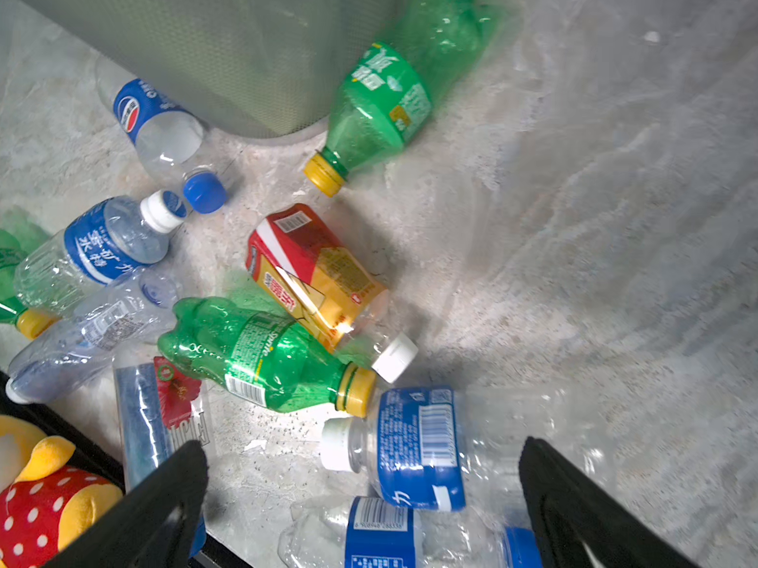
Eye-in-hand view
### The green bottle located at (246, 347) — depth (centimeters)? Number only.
22.1

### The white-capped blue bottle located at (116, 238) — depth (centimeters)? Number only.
26.8

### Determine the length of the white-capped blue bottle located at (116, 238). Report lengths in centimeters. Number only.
16.6

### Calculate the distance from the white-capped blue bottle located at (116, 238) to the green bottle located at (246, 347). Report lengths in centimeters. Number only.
15.1

